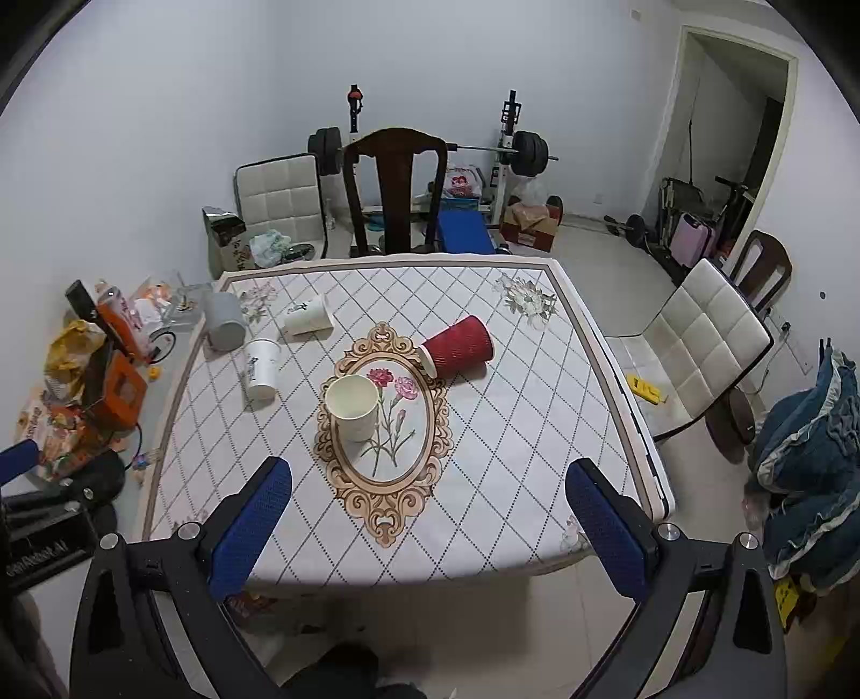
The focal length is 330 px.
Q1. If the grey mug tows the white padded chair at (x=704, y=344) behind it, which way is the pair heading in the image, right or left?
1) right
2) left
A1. 2) left

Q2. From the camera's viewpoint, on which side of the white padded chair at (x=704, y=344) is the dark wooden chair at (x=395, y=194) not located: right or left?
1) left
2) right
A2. 2) right

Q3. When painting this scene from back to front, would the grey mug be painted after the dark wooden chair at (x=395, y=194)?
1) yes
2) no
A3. 1) yes

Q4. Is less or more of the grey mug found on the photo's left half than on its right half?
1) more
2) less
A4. 1) more

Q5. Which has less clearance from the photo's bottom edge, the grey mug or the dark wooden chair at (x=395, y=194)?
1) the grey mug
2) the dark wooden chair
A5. 1) the grey mug

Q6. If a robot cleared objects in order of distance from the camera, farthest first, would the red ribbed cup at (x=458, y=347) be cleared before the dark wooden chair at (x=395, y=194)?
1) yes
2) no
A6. 2) no

